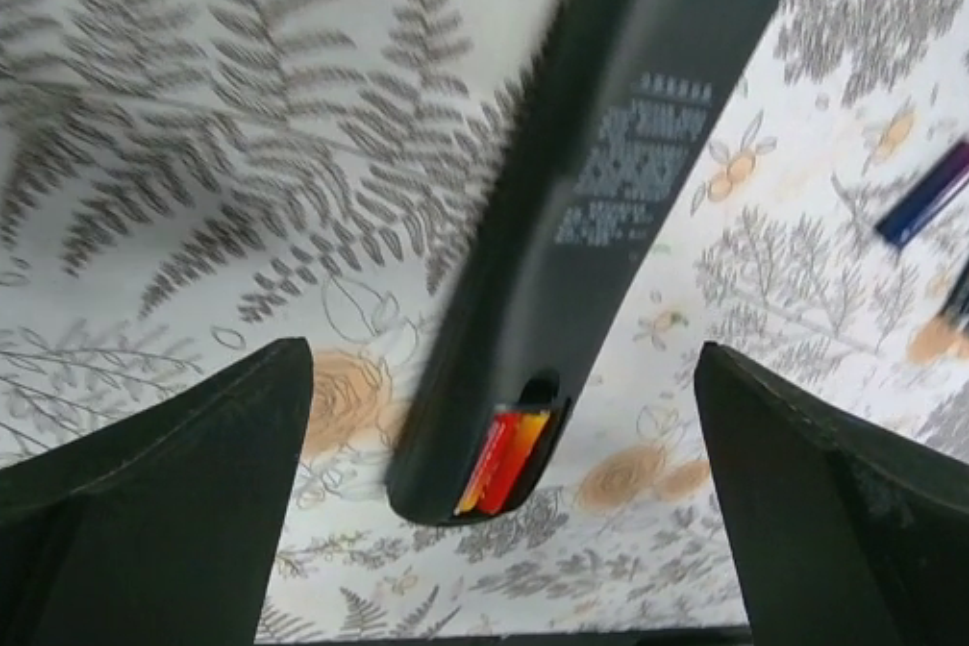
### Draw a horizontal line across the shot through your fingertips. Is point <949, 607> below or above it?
In the shot, point <949, 607> is below the fingertips.

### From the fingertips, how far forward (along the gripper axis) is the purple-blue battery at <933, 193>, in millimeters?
Looks like 99 millimeters.

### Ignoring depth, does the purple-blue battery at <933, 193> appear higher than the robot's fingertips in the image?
Yes.

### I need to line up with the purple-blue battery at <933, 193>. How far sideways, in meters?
0.143 meters to the right.

